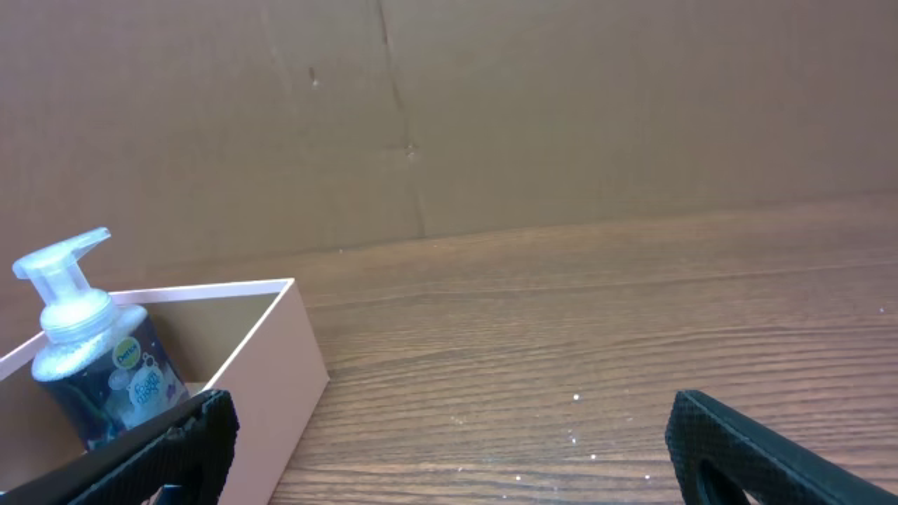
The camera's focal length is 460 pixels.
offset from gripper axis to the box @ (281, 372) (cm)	11.8 left, then 14.3 down
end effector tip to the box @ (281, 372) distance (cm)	26.3
